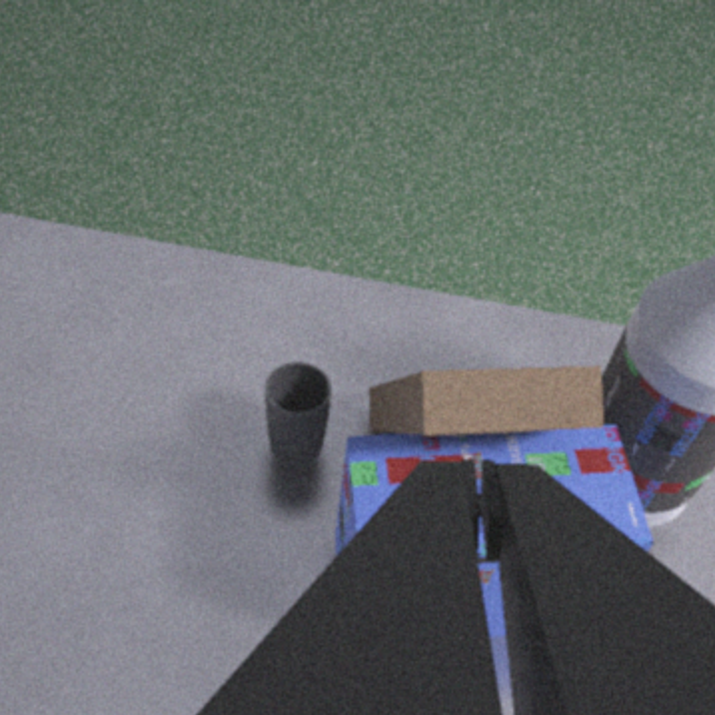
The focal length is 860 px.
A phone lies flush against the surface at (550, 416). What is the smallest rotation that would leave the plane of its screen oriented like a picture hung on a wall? 56°
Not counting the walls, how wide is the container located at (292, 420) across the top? 3 centimeters
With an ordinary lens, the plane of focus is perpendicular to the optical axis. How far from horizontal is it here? 39°
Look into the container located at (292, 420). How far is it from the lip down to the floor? 4 centimeters
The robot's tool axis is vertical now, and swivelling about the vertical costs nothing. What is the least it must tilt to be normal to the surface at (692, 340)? 57°
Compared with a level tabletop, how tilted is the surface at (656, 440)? 90°
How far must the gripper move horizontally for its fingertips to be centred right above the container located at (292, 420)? 17 centimeters
